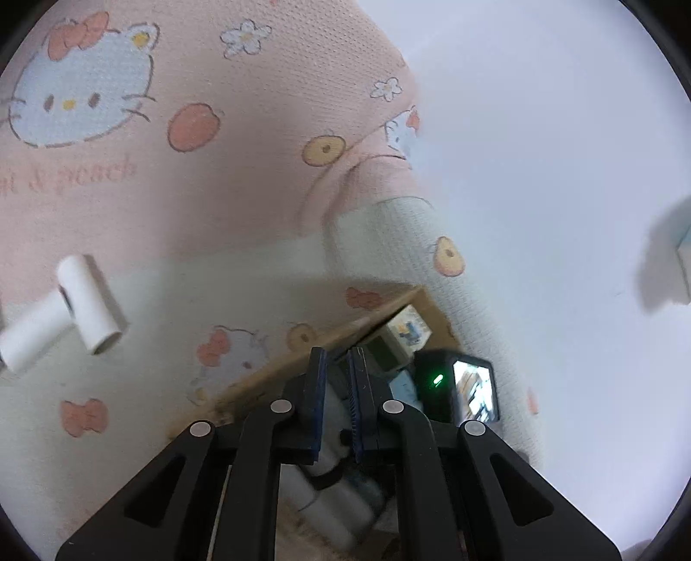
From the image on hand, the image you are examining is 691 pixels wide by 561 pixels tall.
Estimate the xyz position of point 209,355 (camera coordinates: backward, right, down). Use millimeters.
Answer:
(-282, -155, 81)

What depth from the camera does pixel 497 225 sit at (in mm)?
390

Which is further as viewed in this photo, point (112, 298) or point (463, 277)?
point (463, 277)

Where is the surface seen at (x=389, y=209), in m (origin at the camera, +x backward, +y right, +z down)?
(-0.364, 0.070, -0.111)

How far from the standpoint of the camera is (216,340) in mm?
298

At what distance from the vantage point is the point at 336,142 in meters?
0.39

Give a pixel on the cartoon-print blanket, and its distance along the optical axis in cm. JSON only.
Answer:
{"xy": [216, 194], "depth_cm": 32.8}

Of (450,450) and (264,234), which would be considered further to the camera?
(264,234)

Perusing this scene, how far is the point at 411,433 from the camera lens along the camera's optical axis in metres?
0.07

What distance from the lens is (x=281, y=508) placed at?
0.19 metres

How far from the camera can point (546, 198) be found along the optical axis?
0.34 m

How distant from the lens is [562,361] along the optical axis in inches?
13.01

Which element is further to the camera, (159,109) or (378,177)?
(378,177)

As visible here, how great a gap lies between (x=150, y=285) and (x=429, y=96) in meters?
0.58

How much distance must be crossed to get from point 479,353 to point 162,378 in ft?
1.25

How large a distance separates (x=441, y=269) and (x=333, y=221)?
0.19 meters

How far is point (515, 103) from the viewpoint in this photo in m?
0.33

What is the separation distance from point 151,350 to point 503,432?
457 millimetres
